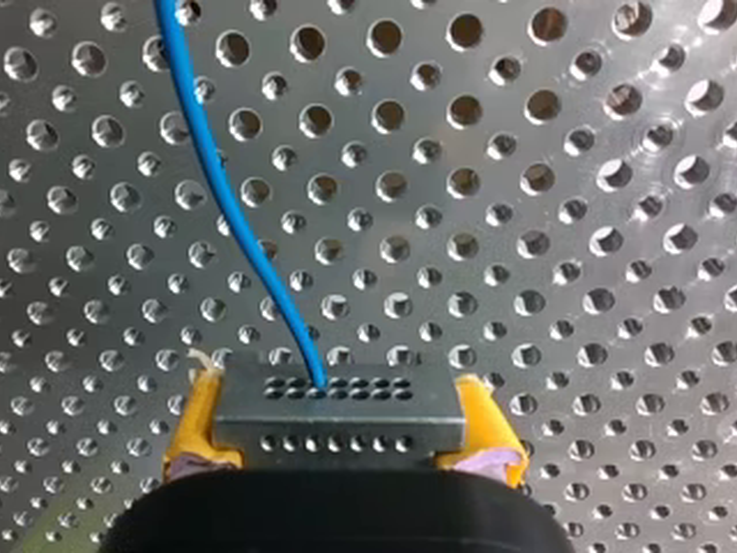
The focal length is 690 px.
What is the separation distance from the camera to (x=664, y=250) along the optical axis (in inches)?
8.02

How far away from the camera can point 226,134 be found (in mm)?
195

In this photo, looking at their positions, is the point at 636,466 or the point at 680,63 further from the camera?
the point at 636,466

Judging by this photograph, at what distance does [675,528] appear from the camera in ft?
0.849

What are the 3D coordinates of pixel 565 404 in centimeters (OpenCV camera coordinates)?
(6.5, 4.3, 23.4)

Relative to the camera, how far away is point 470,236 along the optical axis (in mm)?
213

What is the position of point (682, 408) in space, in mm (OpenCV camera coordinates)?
(102, 43, 231)

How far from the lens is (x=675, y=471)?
0.804ft

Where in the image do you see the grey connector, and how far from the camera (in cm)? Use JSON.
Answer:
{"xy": [339, 399], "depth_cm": 10.4}

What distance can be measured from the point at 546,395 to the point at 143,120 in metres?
0.153

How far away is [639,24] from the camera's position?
0.574 ft

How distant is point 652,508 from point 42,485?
229 millimetres

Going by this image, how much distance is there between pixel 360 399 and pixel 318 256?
0.112 meters

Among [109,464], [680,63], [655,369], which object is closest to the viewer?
[680,63]

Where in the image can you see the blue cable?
(226, 194)

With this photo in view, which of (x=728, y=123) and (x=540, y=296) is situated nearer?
(x=728, y=123)

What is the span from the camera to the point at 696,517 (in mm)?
252

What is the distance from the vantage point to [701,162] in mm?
194

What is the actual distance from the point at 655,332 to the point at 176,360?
157 millimetres
